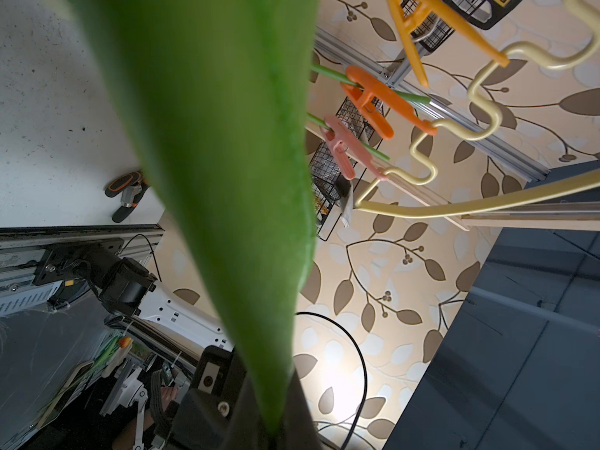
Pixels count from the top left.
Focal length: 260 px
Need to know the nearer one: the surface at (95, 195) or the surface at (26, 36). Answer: surface at (26, 36)
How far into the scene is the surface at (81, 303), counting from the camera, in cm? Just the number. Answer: 52.8
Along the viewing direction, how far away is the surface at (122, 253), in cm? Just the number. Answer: 59.1
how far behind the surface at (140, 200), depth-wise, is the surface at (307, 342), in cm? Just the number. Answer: 30.8
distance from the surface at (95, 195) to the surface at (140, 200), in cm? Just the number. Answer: 11.2
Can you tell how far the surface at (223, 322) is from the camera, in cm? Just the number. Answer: 7.9
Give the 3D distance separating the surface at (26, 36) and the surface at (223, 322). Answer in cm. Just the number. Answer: 35.2
